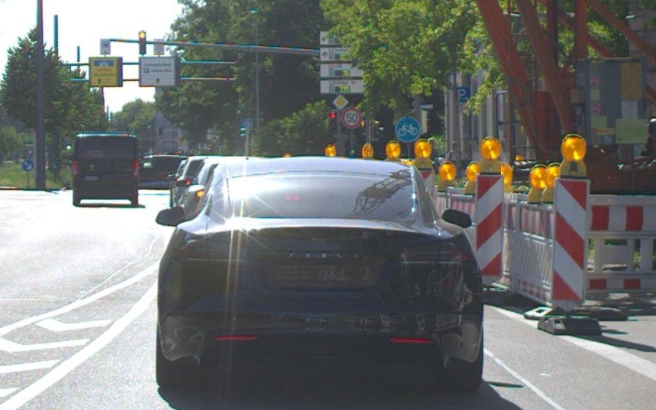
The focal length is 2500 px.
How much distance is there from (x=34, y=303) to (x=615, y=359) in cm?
727

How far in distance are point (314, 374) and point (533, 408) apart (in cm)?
139

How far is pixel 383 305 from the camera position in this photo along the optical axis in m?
14.0

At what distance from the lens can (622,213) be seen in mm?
25219

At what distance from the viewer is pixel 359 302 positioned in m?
14.0

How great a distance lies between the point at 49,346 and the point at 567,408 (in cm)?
541

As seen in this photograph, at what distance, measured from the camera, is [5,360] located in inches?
693

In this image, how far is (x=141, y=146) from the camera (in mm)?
76229

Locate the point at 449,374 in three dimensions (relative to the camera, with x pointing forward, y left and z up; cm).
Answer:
(1450, -70, -97)

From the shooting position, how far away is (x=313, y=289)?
1422 cm

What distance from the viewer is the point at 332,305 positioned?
14183mm

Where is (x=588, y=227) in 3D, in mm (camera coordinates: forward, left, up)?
(21194, -2193, -190)

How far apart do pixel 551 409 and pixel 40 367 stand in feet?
12.7

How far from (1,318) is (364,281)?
790 cm

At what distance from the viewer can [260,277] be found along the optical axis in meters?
14.3

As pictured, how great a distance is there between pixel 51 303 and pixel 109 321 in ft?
8.03

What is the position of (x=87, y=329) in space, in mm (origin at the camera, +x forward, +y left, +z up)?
(20771, 1999, -1027)

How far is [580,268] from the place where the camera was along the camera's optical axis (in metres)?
21.1
